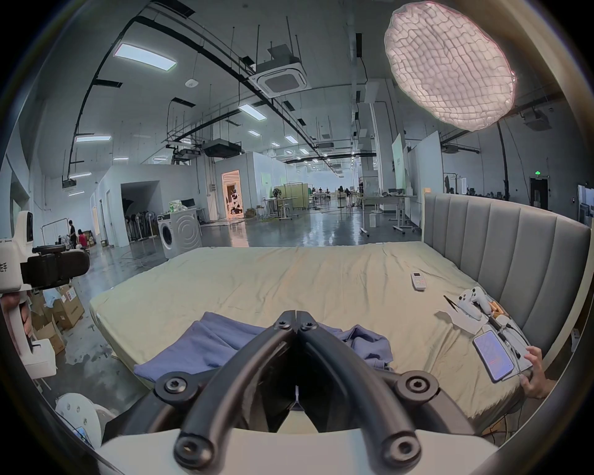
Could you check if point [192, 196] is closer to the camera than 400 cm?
no
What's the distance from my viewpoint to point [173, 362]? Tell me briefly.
It's roughly 31 cm from the lens.
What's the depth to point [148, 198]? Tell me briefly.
Depth: 577 cm.
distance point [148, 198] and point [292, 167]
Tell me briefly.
Looks like 677 cm.
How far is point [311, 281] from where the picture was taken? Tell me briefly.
Roughly 76 cm from the viewpoint.
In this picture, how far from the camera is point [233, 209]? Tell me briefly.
I'd estimate 784 cm.
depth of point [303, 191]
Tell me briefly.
Somewhere near 724 cm.
